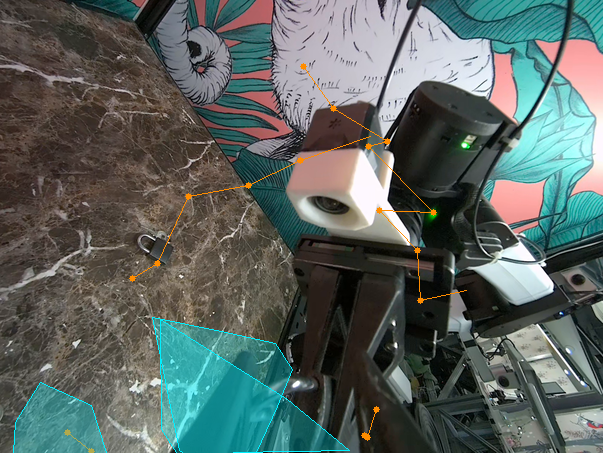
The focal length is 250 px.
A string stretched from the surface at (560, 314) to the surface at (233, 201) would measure 65.7 cm.
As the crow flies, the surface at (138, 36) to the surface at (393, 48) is 57.3 cm.
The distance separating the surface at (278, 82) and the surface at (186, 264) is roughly 46.2 cm.
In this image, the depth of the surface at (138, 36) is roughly 56.2 cm.
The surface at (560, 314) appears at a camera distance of 44.5 cm.
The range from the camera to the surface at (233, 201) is 60.1 cm.
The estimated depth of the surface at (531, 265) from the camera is 32.7 cm.
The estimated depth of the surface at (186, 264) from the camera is 42.6 cm.
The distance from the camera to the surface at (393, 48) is 54.0 cm.
